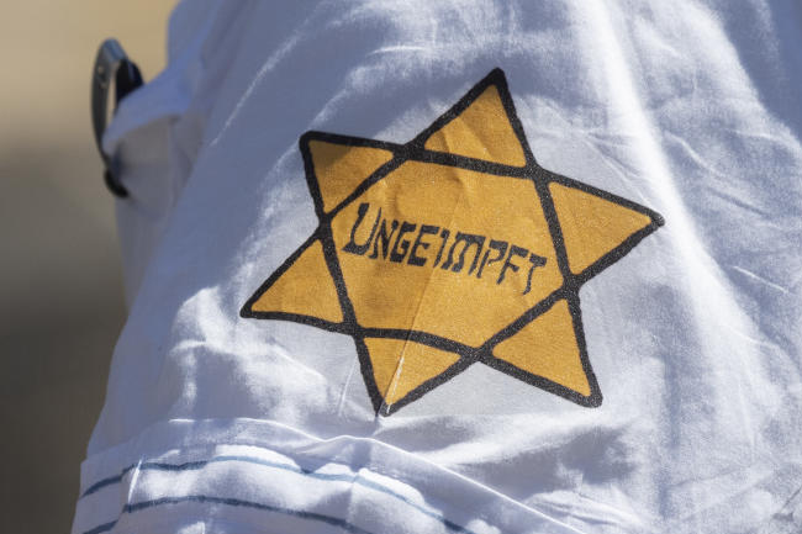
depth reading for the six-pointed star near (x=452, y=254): 18.8 inches
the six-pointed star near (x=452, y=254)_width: 3.4 inches
